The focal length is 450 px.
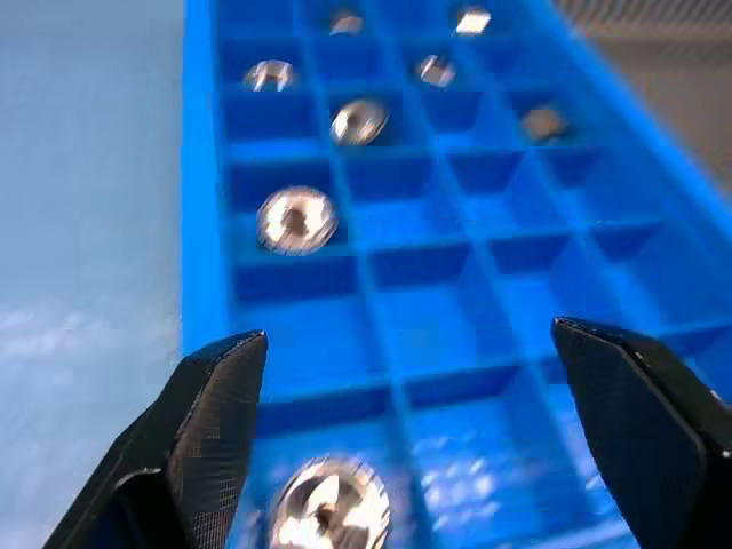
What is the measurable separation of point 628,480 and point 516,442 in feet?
0.353

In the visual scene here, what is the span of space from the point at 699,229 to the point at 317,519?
0.206 m

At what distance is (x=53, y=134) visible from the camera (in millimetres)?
230

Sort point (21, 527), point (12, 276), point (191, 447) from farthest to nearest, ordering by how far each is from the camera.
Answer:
point (12, 276) > point (21, 527) > point (191, 447)

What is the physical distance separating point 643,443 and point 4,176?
269 millimetres

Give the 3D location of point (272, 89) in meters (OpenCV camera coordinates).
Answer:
(-0.050, -0.101, 0.242)

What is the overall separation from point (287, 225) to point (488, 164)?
111mm

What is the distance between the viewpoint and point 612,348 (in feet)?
0.267

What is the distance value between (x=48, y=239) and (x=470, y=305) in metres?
0.190

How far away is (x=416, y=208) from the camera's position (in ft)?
0.786

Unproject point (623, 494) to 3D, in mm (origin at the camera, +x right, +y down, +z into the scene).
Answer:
(44, 37, 76)

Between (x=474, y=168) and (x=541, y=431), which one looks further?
(x=474, y=168)

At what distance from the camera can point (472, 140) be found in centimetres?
27.4

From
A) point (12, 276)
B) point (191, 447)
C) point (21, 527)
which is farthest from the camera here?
point (12, 276)

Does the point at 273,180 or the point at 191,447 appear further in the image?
the point at 273,180

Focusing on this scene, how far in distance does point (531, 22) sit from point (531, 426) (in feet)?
0.863

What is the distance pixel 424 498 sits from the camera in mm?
140

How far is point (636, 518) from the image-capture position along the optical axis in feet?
0.238

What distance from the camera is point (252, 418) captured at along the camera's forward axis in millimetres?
90

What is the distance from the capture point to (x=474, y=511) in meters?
0.161

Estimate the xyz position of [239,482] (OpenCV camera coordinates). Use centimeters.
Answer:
(-2.3, 3.7, 8.0)

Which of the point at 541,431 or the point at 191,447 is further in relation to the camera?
the point at 541,431

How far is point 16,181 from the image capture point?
0.692 feet
